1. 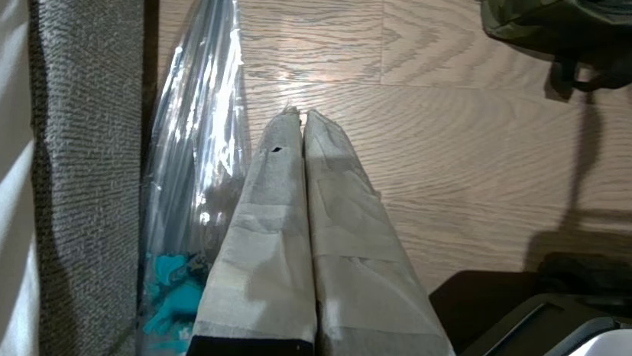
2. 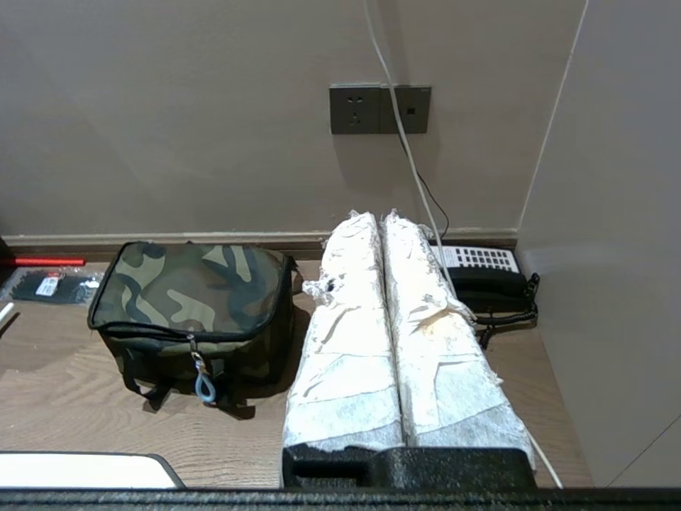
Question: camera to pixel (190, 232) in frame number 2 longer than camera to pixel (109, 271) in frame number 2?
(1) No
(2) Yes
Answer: 2

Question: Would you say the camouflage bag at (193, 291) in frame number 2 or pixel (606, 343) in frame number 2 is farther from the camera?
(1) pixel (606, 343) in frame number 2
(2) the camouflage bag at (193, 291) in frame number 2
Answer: 2

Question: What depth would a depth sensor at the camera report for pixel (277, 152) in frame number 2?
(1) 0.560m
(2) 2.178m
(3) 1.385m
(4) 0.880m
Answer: 4

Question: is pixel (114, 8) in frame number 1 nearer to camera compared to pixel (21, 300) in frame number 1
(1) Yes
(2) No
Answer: 2

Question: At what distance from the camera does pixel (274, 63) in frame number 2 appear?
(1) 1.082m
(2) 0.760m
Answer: 2

